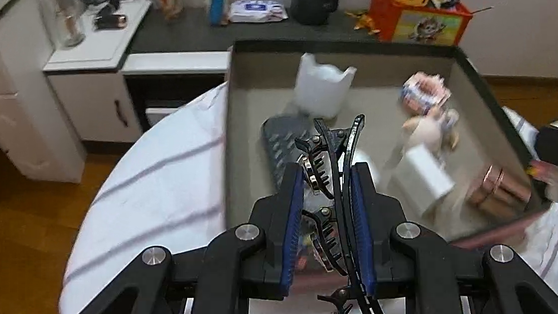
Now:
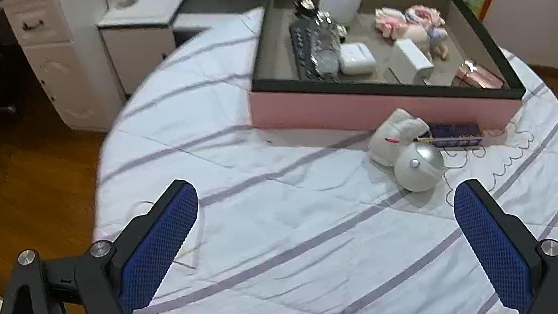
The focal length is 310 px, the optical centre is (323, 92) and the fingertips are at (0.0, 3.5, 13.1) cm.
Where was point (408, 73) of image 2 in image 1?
[424, 198]
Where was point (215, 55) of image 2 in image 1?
[168, 178]
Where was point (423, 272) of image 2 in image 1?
out of view
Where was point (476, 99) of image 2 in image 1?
[509, 229]
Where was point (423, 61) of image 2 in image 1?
[441, 180]
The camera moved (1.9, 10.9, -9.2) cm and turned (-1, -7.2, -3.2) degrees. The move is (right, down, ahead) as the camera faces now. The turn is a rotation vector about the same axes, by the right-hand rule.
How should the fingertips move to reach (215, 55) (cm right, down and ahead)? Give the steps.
Match in image 1: (168, 178)
Lens distortion: too large to triangulate
Depth by eye ~ 35.1 cm
Right of the camera ~ -12.8 cm
Down from the camera ~ -4.4 cm
From the fingertips = (right, down, depth) - fingertips = (-12.8, -4.4, 35.1) - (0.0, 3.5, 13.1) = (-12.8, -7.9, 22.0) cm
Between the fingers? no
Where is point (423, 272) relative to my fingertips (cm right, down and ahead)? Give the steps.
Match in image 1: out of view, so can't triangulate
Depth by eye ~ 20.0 cm
Right of the camera ~ 7.7 cm
Down from the camera ~ 13.8 cm
From the fingertips = (right, down, depth) - fingertips = (7.7, 13.8, 20.0) - (0.0, 3.5, 13.1) = (7.7, 10.3, 6.9) cm
Between the fingers? no
